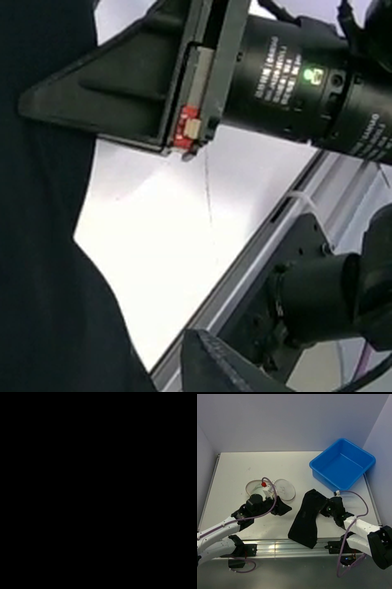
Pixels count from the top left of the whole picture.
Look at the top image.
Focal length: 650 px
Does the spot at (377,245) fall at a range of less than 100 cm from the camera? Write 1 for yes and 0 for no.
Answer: 1
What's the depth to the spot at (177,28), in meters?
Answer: 0.333 m
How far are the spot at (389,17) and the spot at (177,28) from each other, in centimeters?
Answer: 9.5 cm
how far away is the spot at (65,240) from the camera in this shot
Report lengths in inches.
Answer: 14.4 in
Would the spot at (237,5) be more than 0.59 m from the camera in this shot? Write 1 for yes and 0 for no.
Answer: 0
